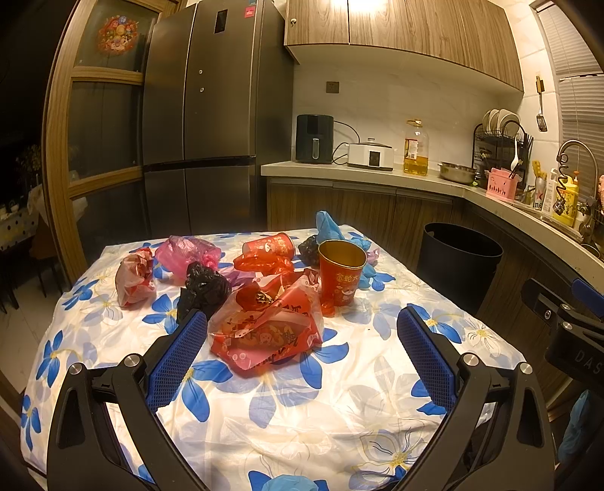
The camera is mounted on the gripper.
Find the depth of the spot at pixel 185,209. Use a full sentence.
From the lens, the spot at pixel 185,209 is about 108.1 cm away.
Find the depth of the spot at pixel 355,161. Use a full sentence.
From the lens, the spot at pixel 355,161 is about 120.5 cm away.
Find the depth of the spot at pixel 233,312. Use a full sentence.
From the lens, the spot at pixel 233,312 is about 24.0 cm away.
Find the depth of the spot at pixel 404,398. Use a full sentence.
From the lens, the spot at pixel 404,398 is about 20.8 cm away.
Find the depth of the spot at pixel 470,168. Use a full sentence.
From the lens, the spot at pixel 470,168 is about 106.0 cm away.
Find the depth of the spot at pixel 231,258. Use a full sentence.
From the lens, the spot at pixel 231,258 is about 47.5 cm away.
